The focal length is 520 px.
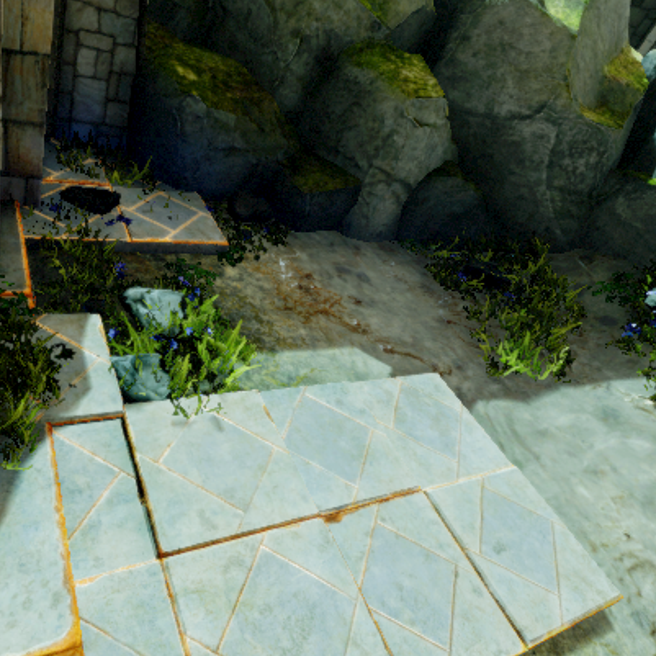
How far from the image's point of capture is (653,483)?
5564 millimetres

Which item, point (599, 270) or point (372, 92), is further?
point (599, 270)

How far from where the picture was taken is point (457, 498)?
14.6 feet

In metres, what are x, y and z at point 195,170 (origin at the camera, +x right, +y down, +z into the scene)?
(-1.74, -2.05, 6.54)

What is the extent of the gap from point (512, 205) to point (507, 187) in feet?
0.91

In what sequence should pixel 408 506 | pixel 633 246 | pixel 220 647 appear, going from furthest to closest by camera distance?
pixel 633 246, pixel 408 506, pixel 220 647

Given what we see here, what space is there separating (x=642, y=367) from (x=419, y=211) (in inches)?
131

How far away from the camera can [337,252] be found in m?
7.22

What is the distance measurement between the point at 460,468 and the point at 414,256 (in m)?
3.86

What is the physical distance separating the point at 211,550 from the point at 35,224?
3714 mm

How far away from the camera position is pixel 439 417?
5.20 meters

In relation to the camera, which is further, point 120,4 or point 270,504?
point 120,4

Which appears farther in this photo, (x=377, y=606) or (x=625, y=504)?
(x=625, y=504)

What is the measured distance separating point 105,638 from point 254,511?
1151 mm

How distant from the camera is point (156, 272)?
5348 mm

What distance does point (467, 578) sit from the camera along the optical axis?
12.9ft

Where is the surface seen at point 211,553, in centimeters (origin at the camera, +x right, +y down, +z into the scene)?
(-72, 136, 318)

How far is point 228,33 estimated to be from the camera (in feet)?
23.6

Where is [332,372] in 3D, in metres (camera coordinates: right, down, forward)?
(0.02, 0.42, 5.27)

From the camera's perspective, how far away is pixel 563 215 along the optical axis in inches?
306

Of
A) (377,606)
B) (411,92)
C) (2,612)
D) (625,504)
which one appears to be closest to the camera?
(2,612)

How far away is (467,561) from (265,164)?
5221 millimetres

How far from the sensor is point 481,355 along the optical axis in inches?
254
